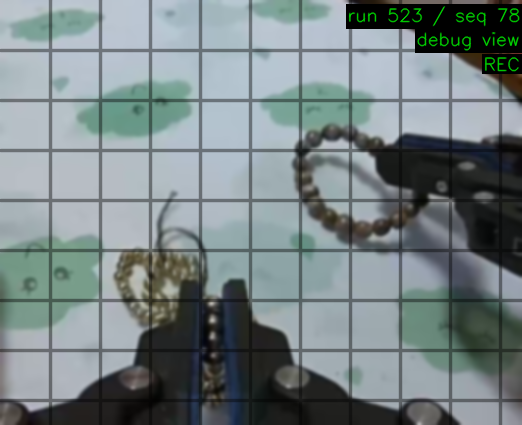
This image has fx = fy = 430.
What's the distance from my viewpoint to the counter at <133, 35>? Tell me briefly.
Roughly 272 mm from the viewpoint.
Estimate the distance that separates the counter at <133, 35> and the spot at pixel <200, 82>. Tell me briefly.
That's roughly 71 mm.
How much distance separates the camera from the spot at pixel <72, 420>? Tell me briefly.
Depth: 65 mm.
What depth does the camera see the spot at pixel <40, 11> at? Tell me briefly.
Roughly 278 mm from the viewpoint.
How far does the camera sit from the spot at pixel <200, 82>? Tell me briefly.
About 250 mm from the camera.
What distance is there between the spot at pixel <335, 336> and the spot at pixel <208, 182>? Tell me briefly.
About 93 mm.
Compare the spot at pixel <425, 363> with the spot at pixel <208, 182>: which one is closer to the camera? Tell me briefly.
The spot at pixel <425, 363>.
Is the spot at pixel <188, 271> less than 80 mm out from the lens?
No
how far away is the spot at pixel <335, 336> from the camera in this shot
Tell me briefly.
Roughly 165 mm from the viewpoint.
